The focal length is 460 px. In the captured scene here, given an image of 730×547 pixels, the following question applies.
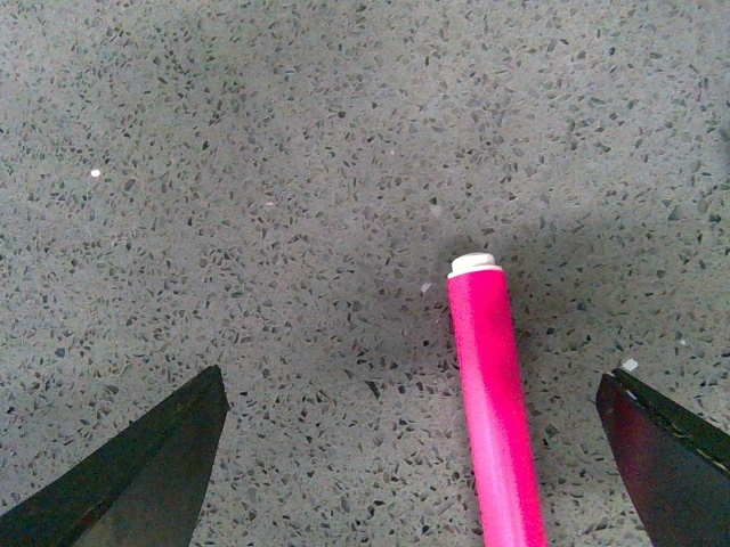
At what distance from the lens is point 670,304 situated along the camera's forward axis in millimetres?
120

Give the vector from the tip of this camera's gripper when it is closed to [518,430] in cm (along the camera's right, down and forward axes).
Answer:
(3.0, 1.5, 1.1)

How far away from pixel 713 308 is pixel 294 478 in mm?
123

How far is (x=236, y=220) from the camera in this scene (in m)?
0.14

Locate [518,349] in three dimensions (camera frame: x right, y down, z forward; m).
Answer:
(0.042, 0.019, 0.125)

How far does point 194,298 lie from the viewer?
0.14 m

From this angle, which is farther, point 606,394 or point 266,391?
point 266,391

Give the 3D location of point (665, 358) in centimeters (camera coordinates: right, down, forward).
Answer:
(7.9, 2.1, 11.8)

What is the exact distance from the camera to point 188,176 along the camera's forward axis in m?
0.15

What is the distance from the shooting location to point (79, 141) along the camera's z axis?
0.16 m

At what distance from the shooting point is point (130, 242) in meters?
0.15

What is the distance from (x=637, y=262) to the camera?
0.12 m

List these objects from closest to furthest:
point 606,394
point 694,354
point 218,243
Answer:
point 606,394 < point 694,354 < point 218,243

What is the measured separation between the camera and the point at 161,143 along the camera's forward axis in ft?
0.50

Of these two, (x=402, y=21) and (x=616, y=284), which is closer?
(x=616, y=284)

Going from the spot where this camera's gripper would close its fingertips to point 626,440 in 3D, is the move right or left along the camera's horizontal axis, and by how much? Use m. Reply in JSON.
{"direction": "right", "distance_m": 0.043}

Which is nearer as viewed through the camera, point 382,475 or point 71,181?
point 382,475

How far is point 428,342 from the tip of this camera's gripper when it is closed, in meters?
0.03

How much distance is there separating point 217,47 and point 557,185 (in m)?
0.12

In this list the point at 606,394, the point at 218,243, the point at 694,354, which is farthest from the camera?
the point at 218,243

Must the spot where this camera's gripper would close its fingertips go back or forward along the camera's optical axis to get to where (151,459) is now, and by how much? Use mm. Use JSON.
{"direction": "back", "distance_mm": 28}

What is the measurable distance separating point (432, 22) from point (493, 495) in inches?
5.46

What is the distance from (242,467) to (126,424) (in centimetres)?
4.1

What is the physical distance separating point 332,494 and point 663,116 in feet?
0.47

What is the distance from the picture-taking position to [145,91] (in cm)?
15.7

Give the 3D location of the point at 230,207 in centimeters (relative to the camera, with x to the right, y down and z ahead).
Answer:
(-4.3, -2.3, 14.5)

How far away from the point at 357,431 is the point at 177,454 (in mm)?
59
